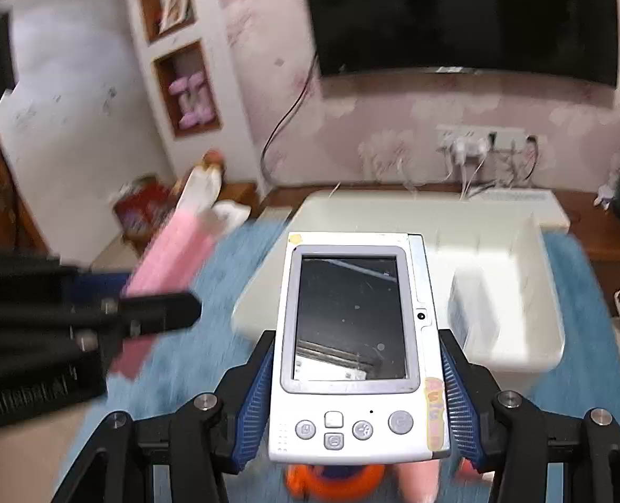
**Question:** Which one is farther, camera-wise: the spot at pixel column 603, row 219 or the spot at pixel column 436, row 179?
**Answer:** the spot at pixel column 436, row 179

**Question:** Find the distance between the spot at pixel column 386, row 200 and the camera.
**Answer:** 429 mm

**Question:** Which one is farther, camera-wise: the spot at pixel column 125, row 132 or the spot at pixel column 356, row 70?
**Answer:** the spot at pixel column 125, row 132

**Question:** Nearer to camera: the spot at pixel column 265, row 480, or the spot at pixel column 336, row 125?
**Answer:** the spot at pixel column 265, row 480

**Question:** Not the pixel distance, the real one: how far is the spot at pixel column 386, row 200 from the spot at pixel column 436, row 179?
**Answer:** 866 mm

